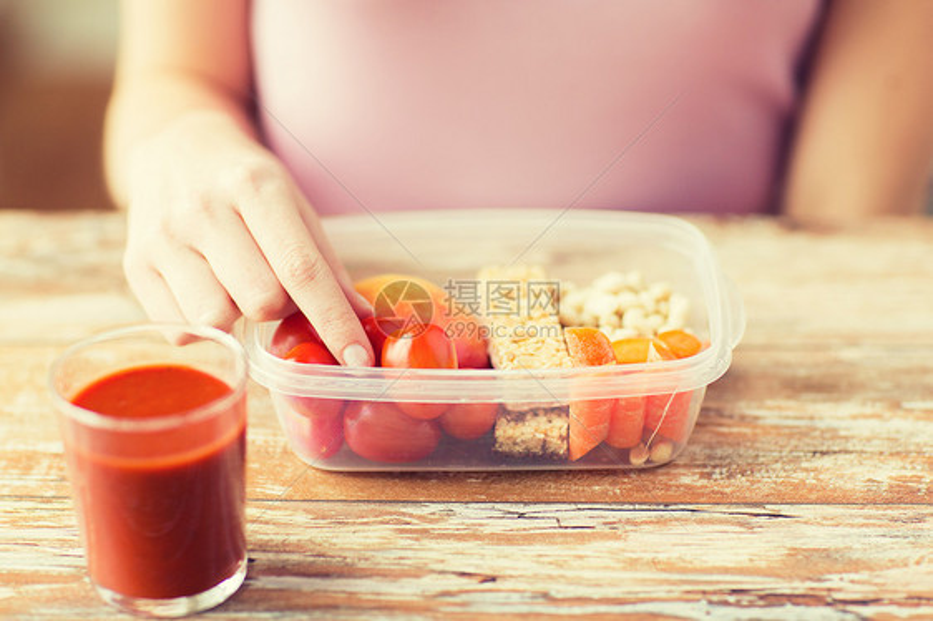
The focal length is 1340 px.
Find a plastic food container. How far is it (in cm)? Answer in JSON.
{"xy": [505, 394], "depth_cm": 51.1}
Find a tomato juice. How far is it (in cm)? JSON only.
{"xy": [160, 480], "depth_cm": 43.7}
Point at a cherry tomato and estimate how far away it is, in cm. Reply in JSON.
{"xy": [389, 432], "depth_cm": 51.6}
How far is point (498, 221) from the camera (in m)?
0.660
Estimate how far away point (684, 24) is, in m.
0.708
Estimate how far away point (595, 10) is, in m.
0.699
